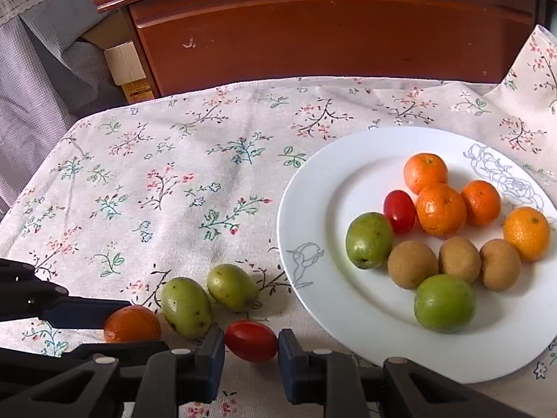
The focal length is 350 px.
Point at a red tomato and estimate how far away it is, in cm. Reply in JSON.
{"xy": [252, 341], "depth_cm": 14.3}
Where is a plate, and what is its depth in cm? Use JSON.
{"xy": [315, 226], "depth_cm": 21.4}
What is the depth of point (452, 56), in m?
0.264
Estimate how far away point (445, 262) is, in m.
0.166
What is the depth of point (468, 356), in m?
0.143
